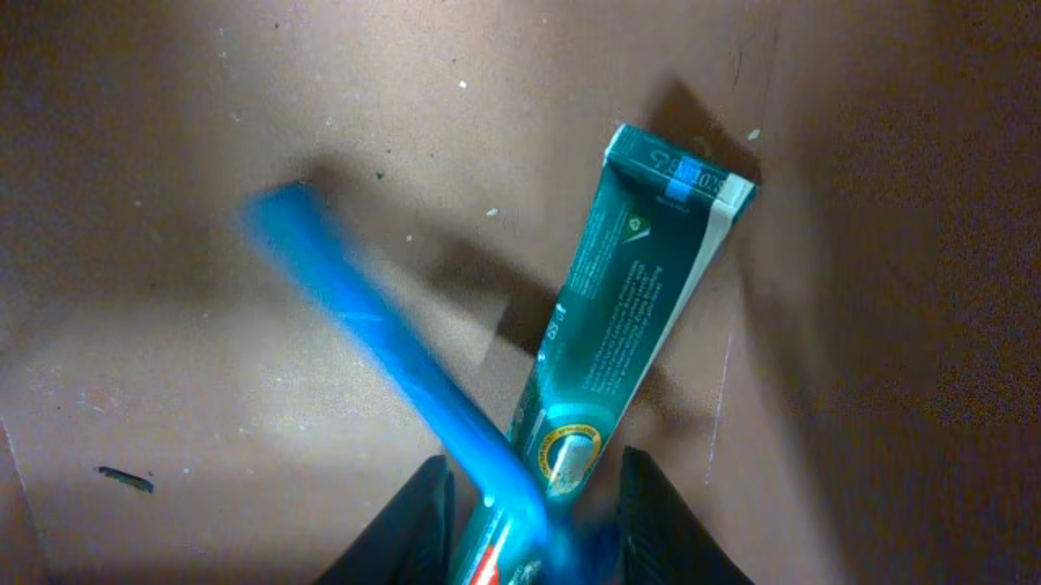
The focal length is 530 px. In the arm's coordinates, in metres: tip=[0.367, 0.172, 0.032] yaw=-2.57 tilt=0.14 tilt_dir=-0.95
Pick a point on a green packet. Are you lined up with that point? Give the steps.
Green packet: at (670, 202)
Spot straight below the gripper: (515, 453)
Gap right in the image ~ 0.028 m
Gap up in the image ~ 0.049 m
Image right, in the arm's axes = (cos(yaw), sin(yaw)) = (cos(-2.57), sin(-2.57)) = (-0.841, -0.541)
Image up, in the arm's axes = (-sin(yaw), cos(yaw)) = (0.541, -0.841)
Move = gap right * image right + gap up * image up = 0.028 * (-0.841, -0.541) + 0.049 * (0.541, -0.841) = (0.003, -0.056) m
Target = tip + move = (0.367, 0.172) + (0.003, -0.056) = (0.370, 0.116) m
Distance to move = sqrt(0.003**2 + (-0.056)**2) = 0.056 m
Lined up (within 0.02 m)? 0.056 >= 0.02, so no
